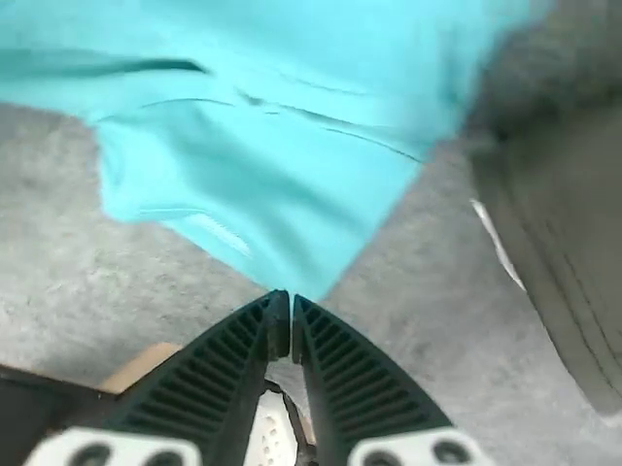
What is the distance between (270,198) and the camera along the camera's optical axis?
20.2 cm

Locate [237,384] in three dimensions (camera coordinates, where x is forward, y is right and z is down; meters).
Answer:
(0.093, -0.018, 0.032)

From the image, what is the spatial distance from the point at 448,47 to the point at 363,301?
126 millimetres

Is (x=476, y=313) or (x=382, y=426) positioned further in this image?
(x=476, y=313)

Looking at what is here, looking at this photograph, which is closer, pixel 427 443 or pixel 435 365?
pixel 427 443

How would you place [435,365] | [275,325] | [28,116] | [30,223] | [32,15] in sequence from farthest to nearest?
[435,365] > [30,223] > [28,116] > [32,15] > [275,325]

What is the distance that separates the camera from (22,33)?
0.166 metres

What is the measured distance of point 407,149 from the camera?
19.1cm

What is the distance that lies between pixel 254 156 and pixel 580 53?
0.139 metres

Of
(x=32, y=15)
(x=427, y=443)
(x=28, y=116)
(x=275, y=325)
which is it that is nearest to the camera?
(x=427, y=443)

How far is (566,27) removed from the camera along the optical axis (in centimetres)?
16.8

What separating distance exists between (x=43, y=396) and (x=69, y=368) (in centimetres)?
2.6

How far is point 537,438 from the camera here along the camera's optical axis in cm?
27.8

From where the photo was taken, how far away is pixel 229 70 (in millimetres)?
175

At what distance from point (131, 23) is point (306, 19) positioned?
0.218 ft

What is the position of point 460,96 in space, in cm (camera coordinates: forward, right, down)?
(18.0, 5.7, -5.6)

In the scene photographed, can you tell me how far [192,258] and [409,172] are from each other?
4.55 inches

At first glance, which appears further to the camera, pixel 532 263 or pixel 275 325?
pixel 532 263

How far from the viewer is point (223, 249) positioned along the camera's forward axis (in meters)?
0.217

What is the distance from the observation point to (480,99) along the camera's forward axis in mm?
182

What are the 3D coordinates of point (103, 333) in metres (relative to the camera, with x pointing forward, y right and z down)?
(0.250, -0.123, 0.057)

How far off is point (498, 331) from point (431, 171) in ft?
0.335

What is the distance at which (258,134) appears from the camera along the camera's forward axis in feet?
0.627
